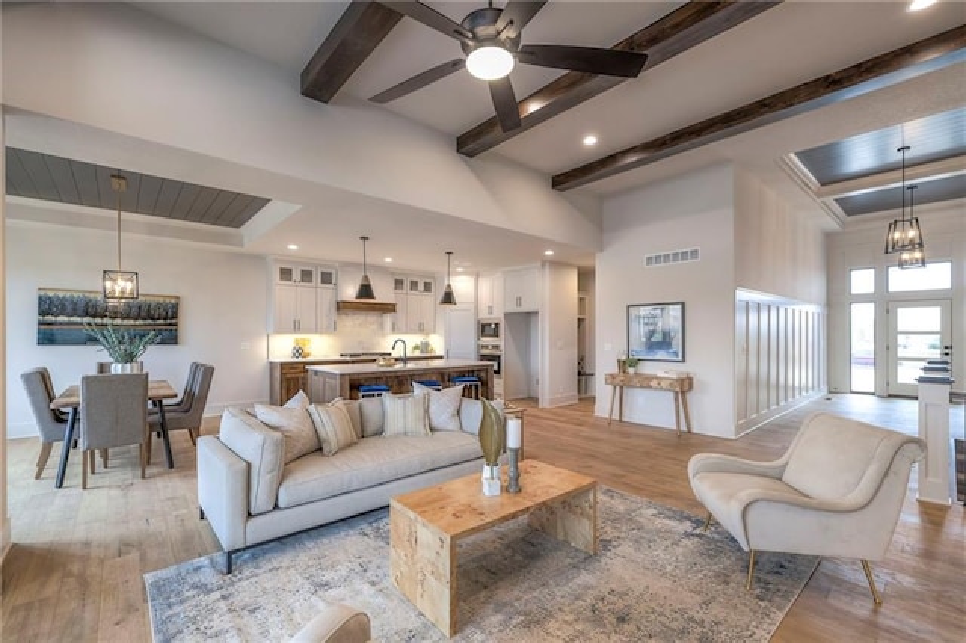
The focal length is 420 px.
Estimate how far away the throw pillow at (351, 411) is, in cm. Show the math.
Opposite edges: (334, 399), (361, 438)
True size ≈ 41.7 cm
Apparent size = sqrt((361 - 334)^2 + (438 - 399)^2) = 47 px
Distance = focal length * true size / apparent size = 420 * 41.7 / 47 = 372.6 cm
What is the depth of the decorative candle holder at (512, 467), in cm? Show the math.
Opposite edges: (513, 447), (513, 493)
True size ≈ 26.9 cm
Apparent size = 493 - 447 = 46 px
Distance = focal length * true size / apparent size = 420 * 26.9 / 46 = 245.6 cm
